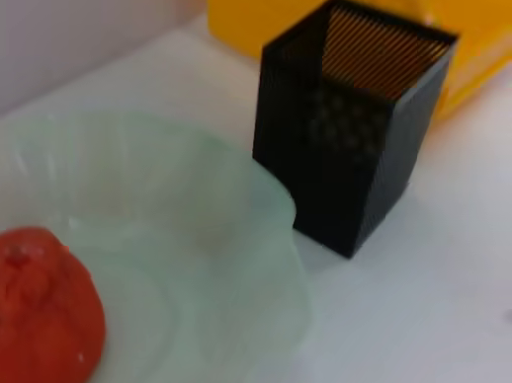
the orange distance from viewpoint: 0.24 m
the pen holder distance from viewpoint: 0.29 m
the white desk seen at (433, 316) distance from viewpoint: 0.31 m
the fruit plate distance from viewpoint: 0.32 m
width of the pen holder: 0.09 m
